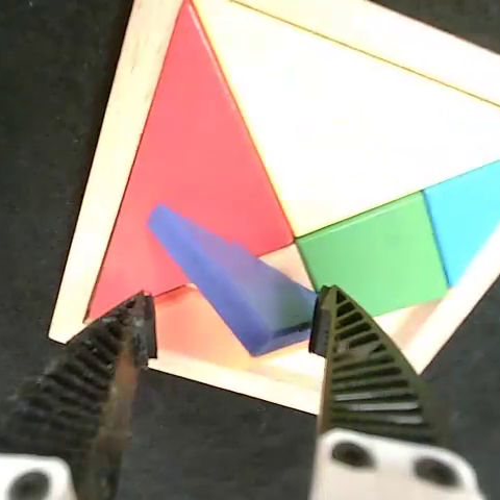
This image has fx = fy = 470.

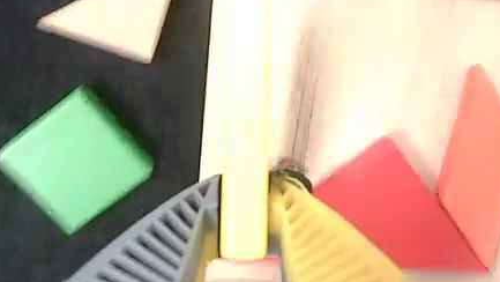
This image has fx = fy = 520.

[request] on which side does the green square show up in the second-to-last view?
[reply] right
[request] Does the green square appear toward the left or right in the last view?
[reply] left
